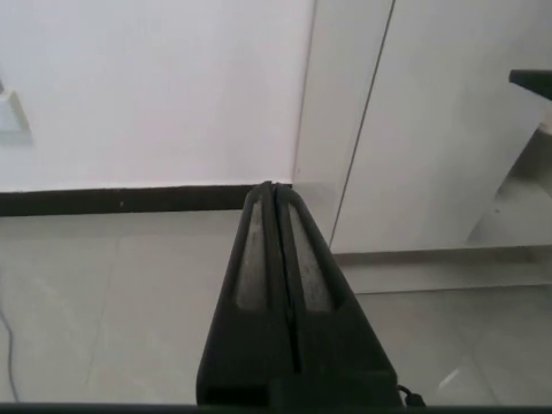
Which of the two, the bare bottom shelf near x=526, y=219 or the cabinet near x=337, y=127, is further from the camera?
bare bottom shelf
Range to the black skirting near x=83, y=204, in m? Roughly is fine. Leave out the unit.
0.58
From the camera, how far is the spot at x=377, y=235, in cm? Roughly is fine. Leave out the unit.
46
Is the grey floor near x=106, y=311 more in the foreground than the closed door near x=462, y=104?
no
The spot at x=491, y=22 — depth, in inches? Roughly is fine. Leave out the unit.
12
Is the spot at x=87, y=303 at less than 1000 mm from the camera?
yes
